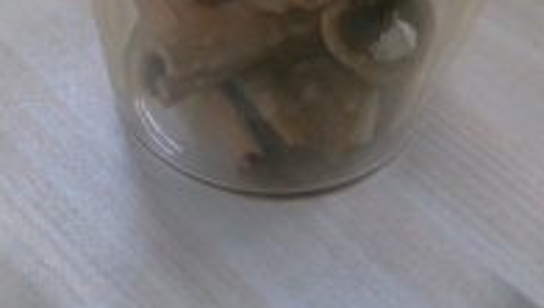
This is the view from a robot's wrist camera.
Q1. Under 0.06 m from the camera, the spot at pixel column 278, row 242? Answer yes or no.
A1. no

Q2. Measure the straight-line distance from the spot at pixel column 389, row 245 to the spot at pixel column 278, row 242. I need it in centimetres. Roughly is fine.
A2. Roughly 2 cm.

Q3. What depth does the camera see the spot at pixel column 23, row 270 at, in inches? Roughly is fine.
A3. Estimated at 4 in.

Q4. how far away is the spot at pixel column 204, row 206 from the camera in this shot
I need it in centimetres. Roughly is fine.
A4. Somewhere near 11 cm.

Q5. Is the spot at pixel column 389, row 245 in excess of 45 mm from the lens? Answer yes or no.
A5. yes

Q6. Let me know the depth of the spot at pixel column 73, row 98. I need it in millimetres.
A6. 118 mm or so.

